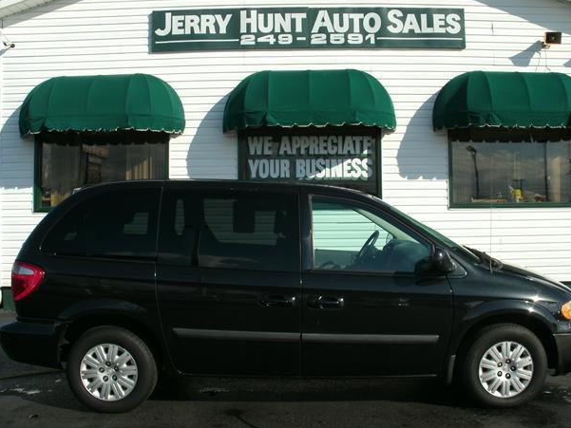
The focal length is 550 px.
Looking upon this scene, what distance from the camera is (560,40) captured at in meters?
9.08

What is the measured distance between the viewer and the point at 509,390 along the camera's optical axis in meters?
4.34

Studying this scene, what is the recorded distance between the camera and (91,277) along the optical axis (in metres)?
4.37

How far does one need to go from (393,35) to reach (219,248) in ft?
20.5

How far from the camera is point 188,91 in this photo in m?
9.24

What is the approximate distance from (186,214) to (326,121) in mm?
4298

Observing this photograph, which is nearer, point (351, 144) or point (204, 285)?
point (204, 285)

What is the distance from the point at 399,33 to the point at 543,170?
11.0 ft

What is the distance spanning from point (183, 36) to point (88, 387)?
6.51 meters

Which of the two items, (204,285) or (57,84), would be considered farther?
(57,84)

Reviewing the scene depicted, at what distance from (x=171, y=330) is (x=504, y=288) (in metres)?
2.62

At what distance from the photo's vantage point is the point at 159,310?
4.31 metres

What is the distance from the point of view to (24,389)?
5233 mm

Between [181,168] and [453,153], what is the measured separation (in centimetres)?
455

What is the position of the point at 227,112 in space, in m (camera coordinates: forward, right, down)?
(8.81, -0.93, -1.63)

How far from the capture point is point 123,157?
943 cm

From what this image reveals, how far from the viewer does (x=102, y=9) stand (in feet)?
30.8

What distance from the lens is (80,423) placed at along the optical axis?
4.31 m

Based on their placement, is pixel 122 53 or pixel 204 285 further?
pixel 122 53

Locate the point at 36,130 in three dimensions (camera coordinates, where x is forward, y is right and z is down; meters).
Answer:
(8.54, -3.85, -1.29)

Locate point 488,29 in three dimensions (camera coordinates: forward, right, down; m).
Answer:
(9.23, 3.43, -3.11)
